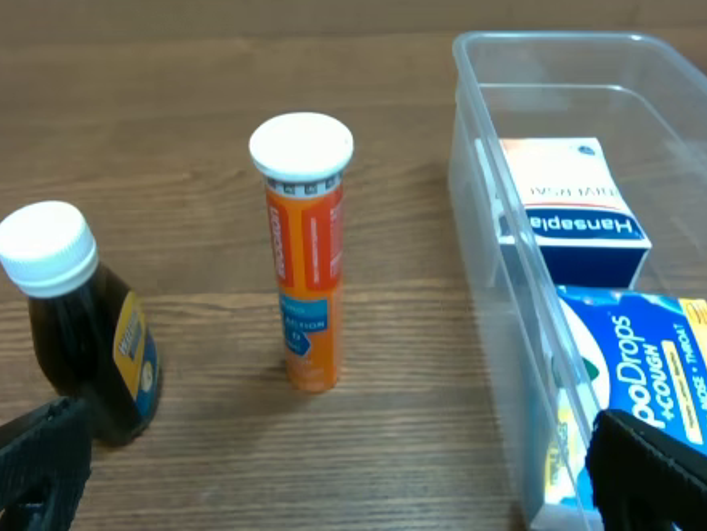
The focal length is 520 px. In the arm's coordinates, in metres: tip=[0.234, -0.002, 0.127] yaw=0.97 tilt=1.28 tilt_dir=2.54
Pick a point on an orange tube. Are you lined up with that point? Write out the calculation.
Orange tube: pixel (303, 259)
Going straight down, the gripper lands: below the picture
Gap right in the picture ≈ -0.013 m
Gap up in the picture ≈ 0.086 m
Picture right, in the arm's axes = (cos(yaw), sin(yaw)) = (cos(0.97), sin(0.97)) = (0.565, 0.825)
Picture up, in the arm's axes = (-sin(yaw), cos(yaw)) = (-0.825, 0.565)
Move = gap right × picture right + gap up × picture up = -0.013 × (0.565, 0.825) + 0.086 × (-0.825, 0.565) = (-0.078, 0.038) m
New position = tip + move = (0.234, -0.002) + (-0.078, 0.038) = (0.156, 0.036) m
Length of the move = √((-0.078)² + 0.038²) = 0.087 m
Lined up (within 0.02 m)? 0.087 ≥ 0.02, so no
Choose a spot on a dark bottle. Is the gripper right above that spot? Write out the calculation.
Dark bottle: pixel (87, 331)
Going straight down, the gripper lands: below the picture
Gap right in the picture ≈ -0.092 m
Gap up in the picture ≈ 0.070 m
Picture right, in the arm's axes = (cos(yaw), sin(yaw)) = (cos(0.97), sin(0.97)) = (0.565, 0.825)
Picture up, in the arm's axes = (-sin(yaw), cos(yaw)) = (-0.825, 0.565)
Move = gap right × picture right + gap up × picture up = -0.092 × (0.565, 0.825) + 0.070 × (-0.825, 0.565) = (-0.110, -0.036) m
New position = tip + move = (0.234, -0.002) + (-0.110, -0.036) = (0.124, -0.038) m
Length of the move = √((-0.110)² + (-0.036)²) = 0.116 m
Lined up (within 0.02 m)? 0.116 ≥ 0.02, so no
